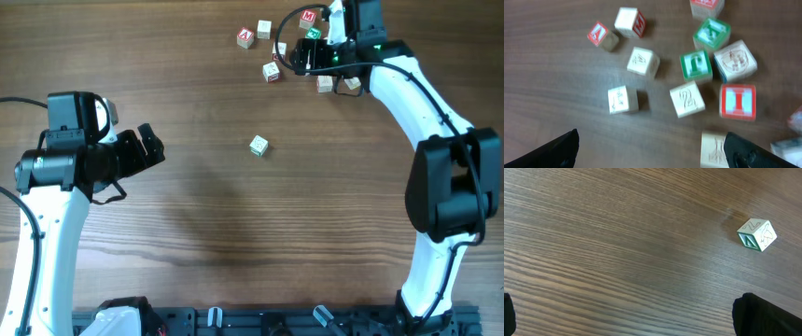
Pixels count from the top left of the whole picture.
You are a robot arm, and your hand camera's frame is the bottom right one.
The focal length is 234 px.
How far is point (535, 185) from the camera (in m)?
0.236
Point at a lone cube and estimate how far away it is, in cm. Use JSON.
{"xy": [757, 234], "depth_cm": 28.9}
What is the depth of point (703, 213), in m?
0.299
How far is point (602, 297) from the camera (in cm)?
26.9
